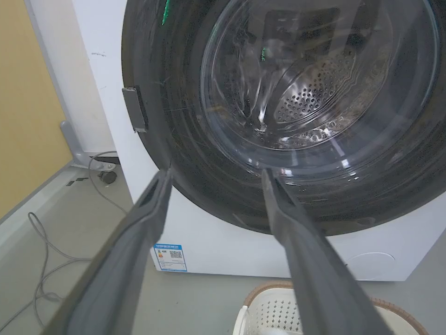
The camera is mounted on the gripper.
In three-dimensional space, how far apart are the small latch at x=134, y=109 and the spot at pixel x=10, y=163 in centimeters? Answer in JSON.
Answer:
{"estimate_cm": 71.9}
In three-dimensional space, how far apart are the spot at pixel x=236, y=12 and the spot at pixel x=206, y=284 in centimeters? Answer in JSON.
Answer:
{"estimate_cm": 57.0}
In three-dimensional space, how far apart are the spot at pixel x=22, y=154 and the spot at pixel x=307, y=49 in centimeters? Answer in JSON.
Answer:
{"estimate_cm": 92.6}
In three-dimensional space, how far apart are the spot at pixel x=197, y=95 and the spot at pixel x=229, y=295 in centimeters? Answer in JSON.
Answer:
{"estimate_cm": 46.5}
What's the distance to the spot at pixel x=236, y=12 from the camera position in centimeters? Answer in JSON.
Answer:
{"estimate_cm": 27.5}
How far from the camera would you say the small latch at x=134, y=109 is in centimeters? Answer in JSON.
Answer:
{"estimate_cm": 29.4}
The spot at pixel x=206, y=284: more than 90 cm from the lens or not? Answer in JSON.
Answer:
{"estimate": false}
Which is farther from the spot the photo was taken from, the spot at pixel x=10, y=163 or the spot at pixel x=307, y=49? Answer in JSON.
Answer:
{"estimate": "spot at pixel x=10, y=163"}
